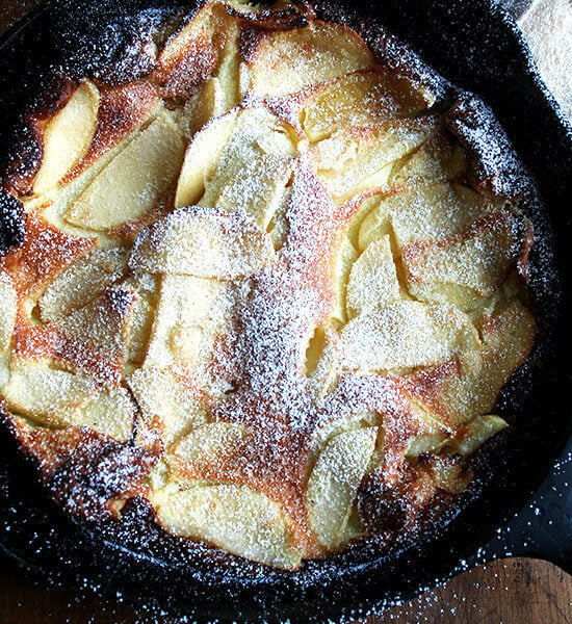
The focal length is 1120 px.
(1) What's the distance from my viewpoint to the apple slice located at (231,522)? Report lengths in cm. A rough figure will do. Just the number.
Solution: 46
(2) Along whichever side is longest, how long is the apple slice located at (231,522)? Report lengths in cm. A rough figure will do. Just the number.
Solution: 7
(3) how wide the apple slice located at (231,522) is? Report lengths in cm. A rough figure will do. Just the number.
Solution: 3
